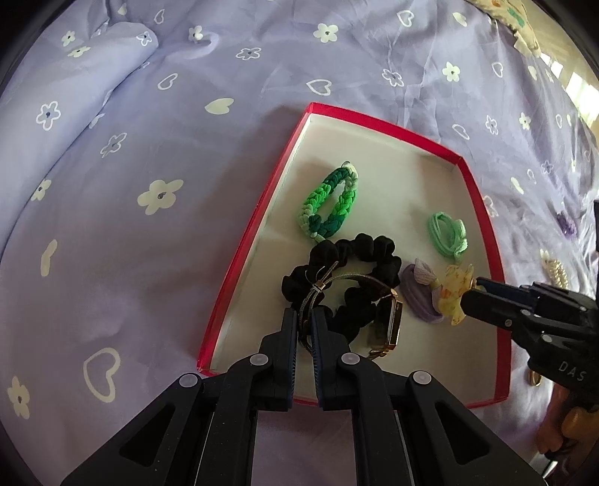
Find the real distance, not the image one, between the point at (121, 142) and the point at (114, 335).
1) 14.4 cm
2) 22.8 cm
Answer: 2
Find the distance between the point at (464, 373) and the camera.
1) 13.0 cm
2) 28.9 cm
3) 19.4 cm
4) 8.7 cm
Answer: 1
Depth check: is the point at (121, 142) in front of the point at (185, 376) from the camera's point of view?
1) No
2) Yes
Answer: 1
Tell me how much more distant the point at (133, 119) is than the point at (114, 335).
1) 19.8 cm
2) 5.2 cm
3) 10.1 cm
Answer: 3
